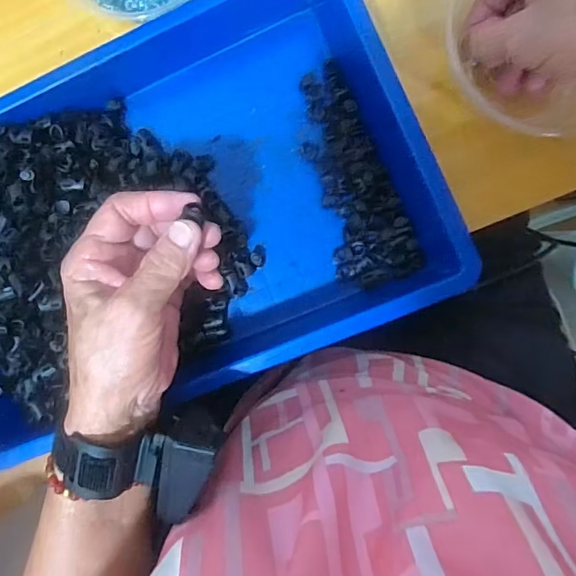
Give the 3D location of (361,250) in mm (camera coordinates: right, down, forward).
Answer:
(51, -30, 362)

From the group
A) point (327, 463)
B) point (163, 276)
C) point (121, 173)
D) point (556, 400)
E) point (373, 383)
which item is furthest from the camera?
point (556, 400)

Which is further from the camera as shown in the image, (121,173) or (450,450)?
(121,173)

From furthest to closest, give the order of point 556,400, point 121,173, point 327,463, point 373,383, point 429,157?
point 556,400 → point 373,383 → point 121,173 → point 429,157 → point 327,463

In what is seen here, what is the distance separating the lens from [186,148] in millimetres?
354

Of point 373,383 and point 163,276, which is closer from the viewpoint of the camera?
point 163,276

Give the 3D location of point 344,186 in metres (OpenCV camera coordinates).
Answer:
(0.040, -0.078, 0.359)

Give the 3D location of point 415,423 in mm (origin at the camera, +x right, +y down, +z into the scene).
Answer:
(72, 79, 303)

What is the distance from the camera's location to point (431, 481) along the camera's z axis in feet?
0.823

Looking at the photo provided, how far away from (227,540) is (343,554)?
62 millimetres

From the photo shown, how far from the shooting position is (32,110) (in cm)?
31.3

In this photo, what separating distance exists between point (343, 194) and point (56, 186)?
0.706ft

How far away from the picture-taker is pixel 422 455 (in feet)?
0.890

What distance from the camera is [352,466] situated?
28.1 cm

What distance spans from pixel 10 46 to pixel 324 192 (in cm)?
29.6

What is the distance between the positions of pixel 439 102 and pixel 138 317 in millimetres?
274

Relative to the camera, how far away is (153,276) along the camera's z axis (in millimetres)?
245

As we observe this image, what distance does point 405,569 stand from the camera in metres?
0.218

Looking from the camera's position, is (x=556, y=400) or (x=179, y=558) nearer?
(x=179, y=558)

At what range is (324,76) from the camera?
1.152 feet

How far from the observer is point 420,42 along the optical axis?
0.359 metres

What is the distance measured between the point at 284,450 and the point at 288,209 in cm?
17.4

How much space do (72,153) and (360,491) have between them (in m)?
0.294
